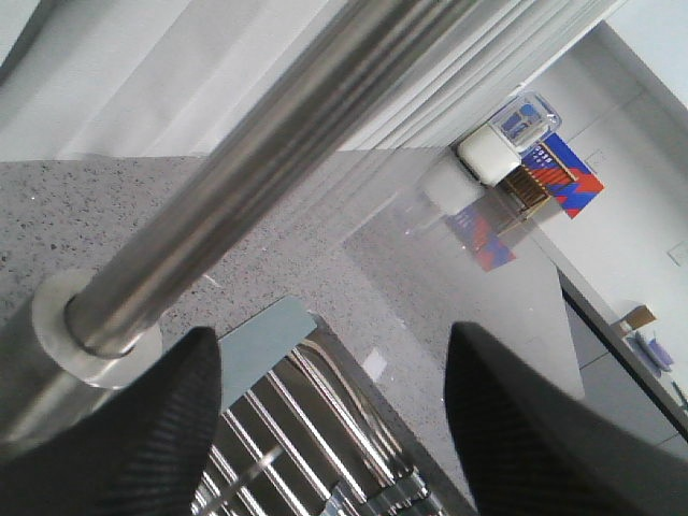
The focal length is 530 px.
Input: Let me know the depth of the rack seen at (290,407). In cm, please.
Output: 37.9 centimetres
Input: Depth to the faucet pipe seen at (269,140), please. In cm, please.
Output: 13.1 centimetres
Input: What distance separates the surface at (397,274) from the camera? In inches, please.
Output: 27.0 inches
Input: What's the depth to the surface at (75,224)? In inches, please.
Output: 12.4 inches
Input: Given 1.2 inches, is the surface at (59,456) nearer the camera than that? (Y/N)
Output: N
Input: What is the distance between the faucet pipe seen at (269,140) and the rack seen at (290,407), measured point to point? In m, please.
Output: 0.288 metres
